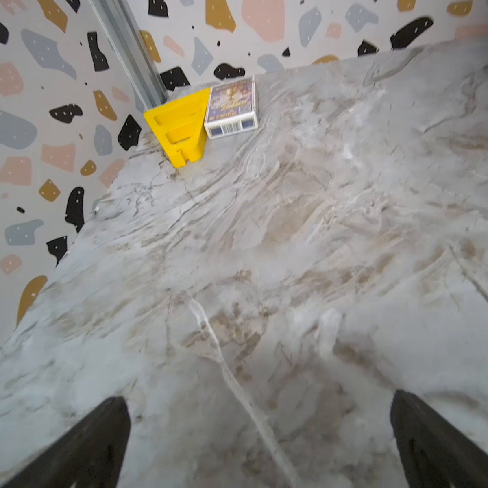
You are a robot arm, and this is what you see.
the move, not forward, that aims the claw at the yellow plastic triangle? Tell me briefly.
10.2cm left and 7.4cm up to line up with the yellow plastic triangle.
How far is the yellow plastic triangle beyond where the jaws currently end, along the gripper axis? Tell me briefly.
Approx. 30.7cm.
